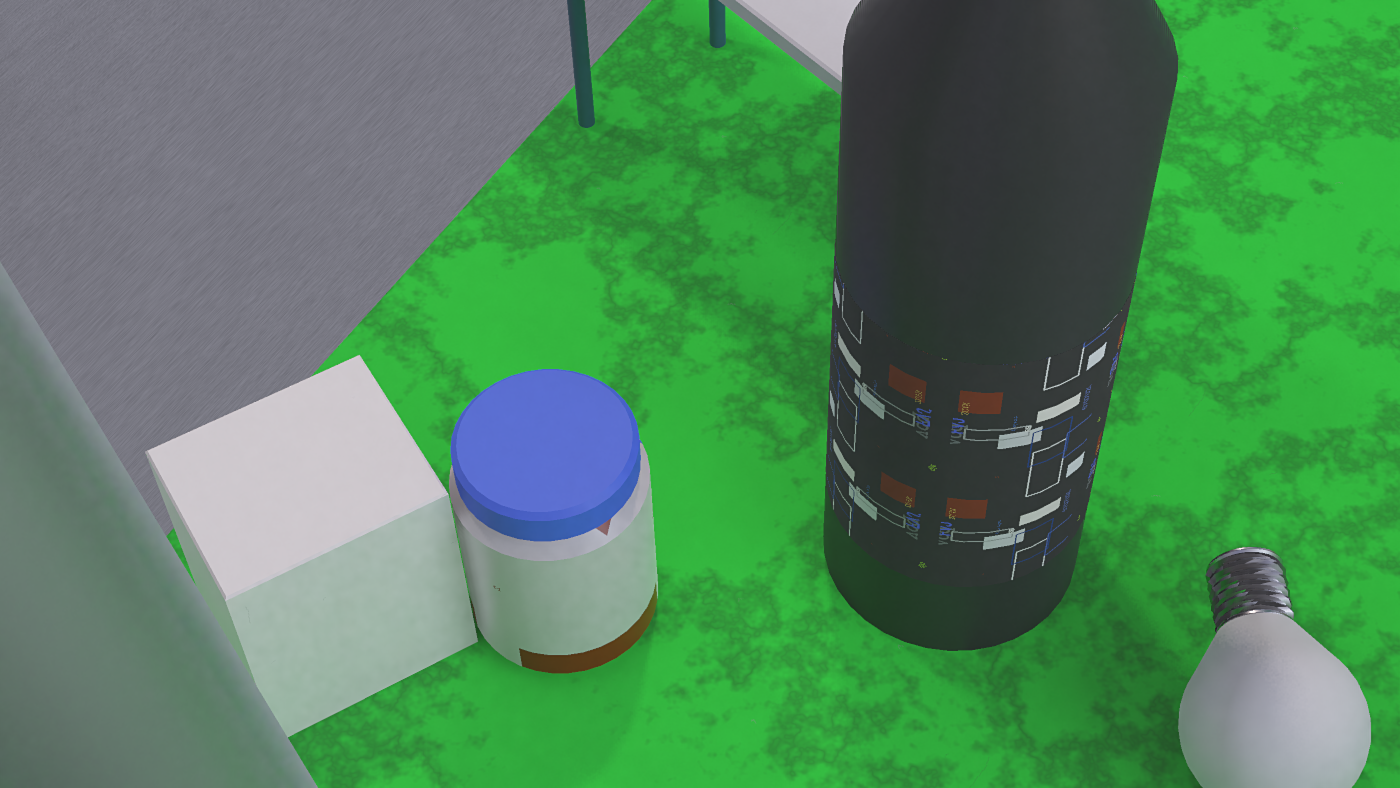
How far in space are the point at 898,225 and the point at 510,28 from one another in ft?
4.824

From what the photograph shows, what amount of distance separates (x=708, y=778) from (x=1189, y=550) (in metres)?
0.188

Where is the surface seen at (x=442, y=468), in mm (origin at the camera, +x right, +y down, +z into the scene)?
(-93, 27, 778)

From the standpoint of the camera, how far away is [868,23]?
56.1cm

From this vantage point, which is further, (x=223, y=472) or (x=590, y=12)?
(x=590, y=12)

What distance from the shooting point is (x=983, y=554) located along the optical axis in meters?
0.680

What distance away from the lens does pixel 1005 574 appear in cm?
69.2

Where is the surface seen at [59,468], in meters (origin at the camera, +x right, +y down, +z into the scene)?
(-0.089, 0.010, 0.301)

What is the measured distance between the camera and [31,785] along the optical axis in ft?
1.064

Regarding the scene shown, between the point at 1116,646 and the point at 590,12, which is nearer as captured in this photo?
the point at 1116,646

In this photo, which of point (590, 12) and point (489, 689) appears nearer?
point (489, 689)

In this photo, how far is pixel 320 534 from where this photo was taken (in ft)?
2.146

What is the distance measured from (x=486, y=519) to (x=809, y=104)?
297 mm

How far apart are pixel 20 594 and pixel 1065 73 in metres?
0.316

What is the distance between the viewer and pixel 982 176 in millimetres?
545

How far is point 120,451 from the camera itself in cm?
170.9

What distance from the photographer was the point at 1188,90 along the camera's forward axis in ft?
2.908
